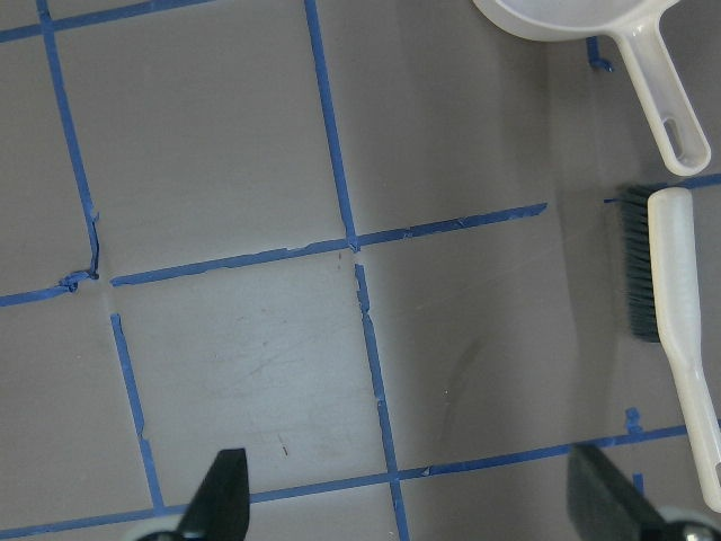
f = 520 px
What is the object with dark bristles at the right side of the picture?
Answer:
It is a brush with a long, pale handle.
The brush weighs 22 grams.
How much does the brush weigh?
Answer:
22 grams
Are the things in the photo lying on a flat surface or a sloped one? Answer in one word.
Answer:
Flat
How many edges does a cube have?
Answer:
12 edges
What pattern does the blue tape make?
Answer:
The blue tape forms a grid of roughly rectangular sections.
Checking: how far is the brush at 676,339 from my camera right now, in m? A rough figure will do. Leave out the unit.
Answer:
0.46
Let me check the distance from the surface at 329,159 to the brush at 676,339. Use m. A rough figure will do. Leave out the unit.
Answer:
0.35
